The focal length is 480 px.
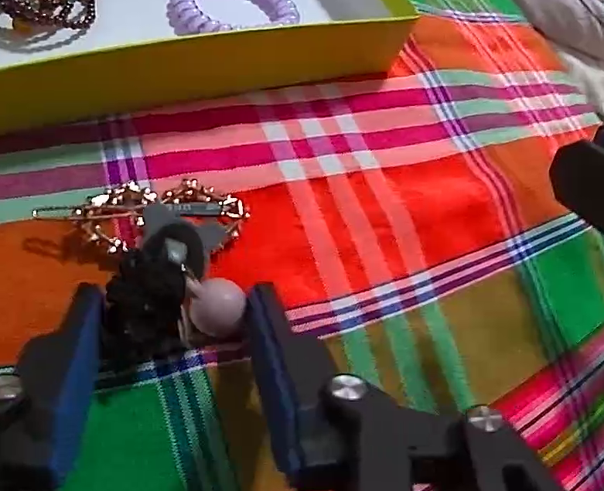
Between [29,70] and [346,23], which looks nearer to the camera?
[29,70]

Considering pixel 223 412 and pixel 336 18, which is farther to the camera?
pixel 336 18

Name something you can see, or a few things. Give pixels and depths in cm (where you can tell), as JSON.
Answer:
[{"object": "yellow-green tray", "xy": [56, 97], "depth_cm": 12.2}, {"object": "beaded bracelet", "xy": [25, 3]}, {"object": "pink-grey ball", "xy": [219, 308], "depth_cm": 11.7}, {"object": "gold rhinestone hair clip", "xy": [157, 210], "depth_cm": 12.9}, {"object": "lilac coil tie", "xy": [230, 3]}]

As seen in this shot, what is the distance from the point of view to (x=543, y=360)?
16.3 cm

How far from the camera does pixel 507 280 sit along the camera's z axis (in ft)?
0.563

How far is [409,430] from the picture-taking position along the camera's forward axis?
0.260 feet

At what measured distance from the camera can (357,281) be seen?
0.149m

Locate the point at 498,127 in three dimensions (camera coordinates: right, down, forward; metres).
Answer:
(0.096, -0.051, 0.208)

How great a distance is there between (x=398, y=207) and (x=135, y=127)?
0.095m

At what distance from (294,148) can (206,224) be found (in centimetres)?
4.7

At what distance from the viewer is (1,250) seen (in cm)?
11.4

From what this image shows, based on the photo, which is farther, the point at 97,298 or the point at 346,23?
the point at 346,23

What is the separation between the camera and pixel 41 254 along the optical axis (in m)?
0.118

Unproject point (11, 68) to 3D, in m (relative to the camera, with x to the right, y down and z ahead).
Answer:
(-0.076, -0.047, 0.103)

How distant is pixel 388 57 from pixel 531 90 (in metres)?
0.108

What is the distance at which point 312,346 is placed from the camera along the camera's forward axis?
0.328ft

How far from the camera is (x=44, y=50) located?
0.475ft

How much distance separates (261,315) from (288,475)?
0.041m
